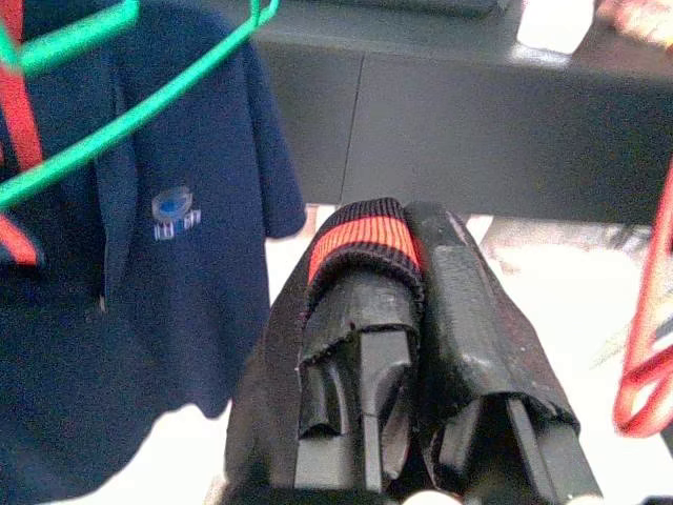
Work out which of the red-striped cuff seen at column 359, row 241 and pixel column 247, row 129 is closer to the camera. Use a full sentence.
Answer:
In the depth comparison of the red-striped cuff seen at column 359, row 241 and pixel column 247, row 129, the closer one is the red-striped cuff seen at column 359, row 241.
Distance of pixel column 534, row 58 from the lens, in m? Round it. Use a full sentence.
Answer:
From the viewpoint of this photo, pixel column 534, row 58 is 0.64 metres away.
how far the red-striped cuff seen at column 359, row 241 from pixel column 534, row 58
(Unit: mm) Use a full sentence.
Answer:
In the real scene, the red-striped cuff seen at column 359, row 241 and pixel column 534, row 58 are separated by 713 millimetres, point to point.
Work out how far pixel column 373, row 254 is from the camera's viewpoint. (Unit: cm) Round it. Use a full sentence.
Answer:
Relative to the camera, pixel column 373, row 254 sits at a depth of 6 centimetres.
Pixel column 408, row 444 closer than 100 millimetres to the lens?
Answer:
Yes
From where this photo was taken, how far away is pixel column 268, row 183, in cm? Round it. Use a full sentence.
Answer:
From where the picture was taken, pixel column 268, row 183 is about 40 centimetres away.
